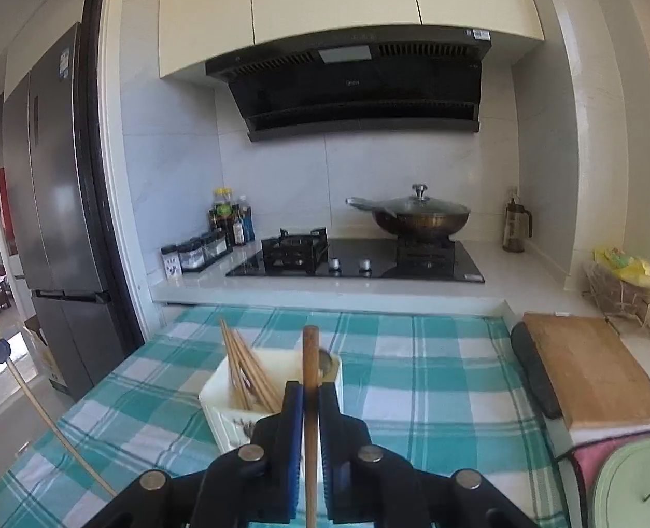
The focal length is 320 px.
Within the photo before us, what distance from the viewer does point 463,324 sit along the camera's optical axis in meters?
0.67

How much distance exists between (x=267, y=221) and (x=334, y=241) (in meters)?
0.34

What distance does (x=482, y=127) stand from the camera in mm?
1053

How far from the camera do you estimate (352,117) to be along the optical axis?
1082 mm

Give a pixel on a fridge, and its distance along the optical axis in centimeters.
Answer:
(48,206), 87.8 centimeters

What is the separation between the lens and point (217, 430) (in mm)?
327

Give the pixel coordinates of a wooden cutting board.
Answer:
(589, 368)

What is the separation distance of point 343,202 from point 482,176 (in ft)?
1.89

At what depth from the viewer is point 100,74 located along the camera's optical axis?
0.65 metres

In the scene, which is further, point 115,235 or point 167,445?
point 115,235

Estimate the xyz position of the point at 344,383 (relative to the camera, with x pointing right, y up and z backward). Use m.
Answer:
(0.036, -0.206, -0.528)

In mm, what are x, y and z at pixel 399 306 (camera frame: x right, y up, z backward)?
(178, -99, -738)

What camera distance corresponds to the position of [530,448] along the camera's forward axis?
32.1cm

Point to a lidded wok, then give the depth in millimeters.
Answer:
(418, 217), 838 millimeters

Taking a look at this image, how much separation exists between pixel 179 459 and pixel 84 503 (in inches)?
6.91

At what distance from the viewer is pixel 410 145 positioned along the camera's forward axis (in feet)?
3.77

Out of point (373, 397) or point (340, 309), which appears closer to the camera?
point (373, 397)

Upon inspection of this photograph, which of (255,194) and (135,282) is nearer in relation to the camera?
(135,282)

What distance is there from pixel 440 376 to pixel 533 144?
0.89m

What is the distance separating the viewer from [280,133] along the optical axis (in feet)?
3.79

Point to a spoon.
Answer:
(324, 361)
